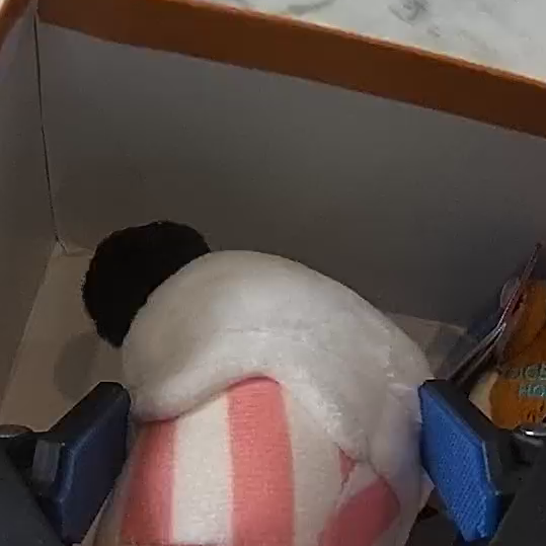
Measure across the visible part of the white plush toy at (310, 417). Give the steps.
True size: about 5.3 cm
Endpoints: (132, 423), (419, 414)
Size in the image = sqrt((419 - 132)^2 + (423 - 414)^2) = 287 px
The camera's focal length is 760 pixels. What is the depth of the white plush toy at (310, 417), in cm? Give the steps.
Depth = focal length * true size / size in the image = 760 * 5.3 / 287 = 14.0 cm
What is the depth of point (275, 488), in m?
0.114
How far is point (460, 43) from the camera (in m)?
0.355
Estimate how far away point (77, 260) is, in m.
0.245
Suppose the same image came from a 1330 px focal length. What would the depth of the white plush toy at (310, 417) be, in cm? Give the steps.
Depth = focal length * true size / size in the image = 1330 * 5.3 / 287 = 24.6 cm
